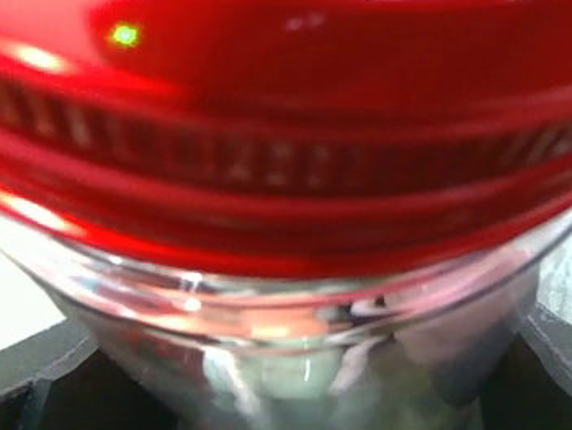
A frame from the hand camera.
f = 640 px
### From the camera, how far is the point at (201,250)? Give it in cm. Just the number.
4.9

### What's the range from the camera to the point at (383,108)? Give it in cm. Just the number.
3.9

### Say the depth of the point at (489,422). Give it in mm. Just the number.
124

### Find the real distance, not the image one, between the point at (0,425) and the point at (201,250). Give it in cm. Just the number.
3.8

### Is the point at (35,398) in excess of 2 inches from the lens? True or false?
True.

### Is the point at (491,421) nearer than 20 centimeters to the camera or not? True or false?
True.

